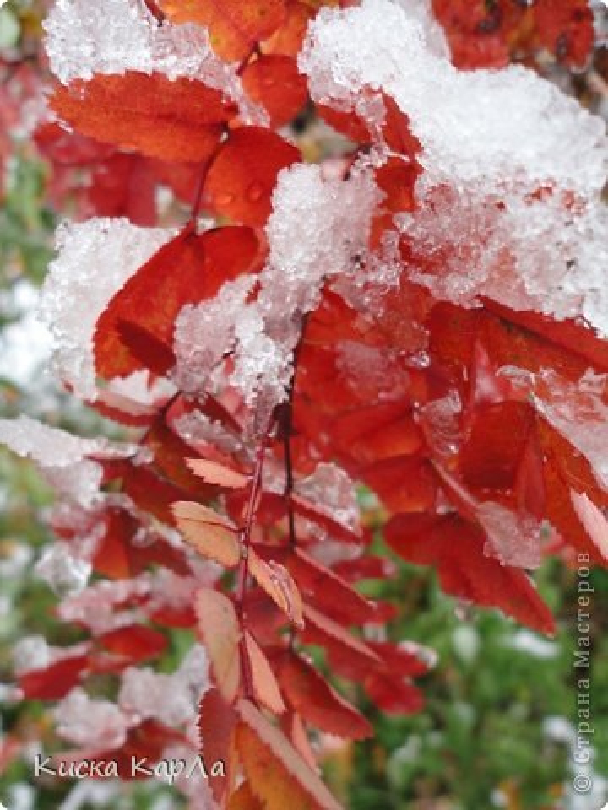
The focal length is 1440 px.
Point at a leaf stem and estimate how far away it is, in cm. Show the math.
Location: (244, 559)
Edge pixels: (247, 697), (271, 421)
Size in pixels = √((271 - 247)² + (697 - 421)²) = 277 px
Actual size ≈ 4.0 cm
Depth = focal length × actual size / size in pixels = 1440 × 4.0 / 277 = 20.8 cm
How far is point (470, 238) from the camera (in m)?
0.210
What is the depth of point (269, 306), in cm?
22.7
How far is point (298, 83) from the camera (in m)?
0.235
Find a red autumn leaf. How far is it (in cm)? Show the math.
Location: (147, 113)
Edge pixels: (51, 100), (223, 125)
Size in pixels = √((223 - 51)² + (125 - 100)²) = 174 px
Actual size ≈ 2.6 cm
Depth = focal length × actual size / size in pixels = 1440 × 2.6 / 174 = 21.5 cm
